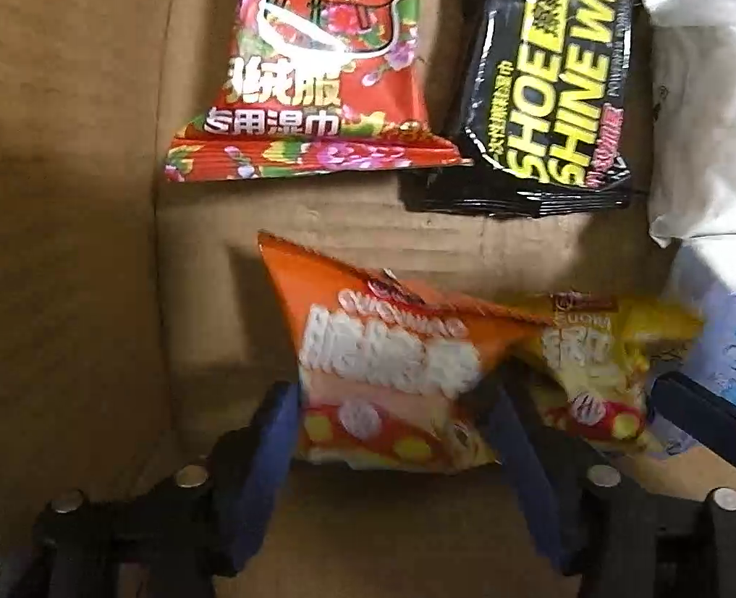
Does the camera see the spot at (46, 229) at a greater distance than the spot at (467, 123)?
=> no
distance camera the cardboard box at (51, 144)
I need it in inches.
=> Somewhere near 3.1 inches.
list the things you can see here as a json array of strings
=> ["cardboard box", "red floral wipes pack", "black shoe shine wipes pack", "orange packet", "yellow packet", "white plastic packages", "gripper fingers"]
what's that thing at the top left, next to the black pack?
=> it's a red floral pack of wet wipes.
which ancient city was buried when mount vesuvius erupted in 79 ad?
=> pompeii was buried by that eruption, along with nearby herculaneum.
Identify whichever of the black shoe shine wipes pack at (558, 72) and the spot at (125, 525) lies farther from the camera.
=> The black shoe shine wipes pack at (558, 72).
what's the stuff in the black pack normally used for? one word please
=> polishing
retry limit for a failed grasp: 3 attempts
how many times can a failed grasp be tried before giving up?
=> the limit is 3 attempts.
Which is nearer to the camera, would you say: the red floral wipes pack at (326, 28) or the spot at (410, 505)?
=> It's the red floral wipes pack at (326, 28).
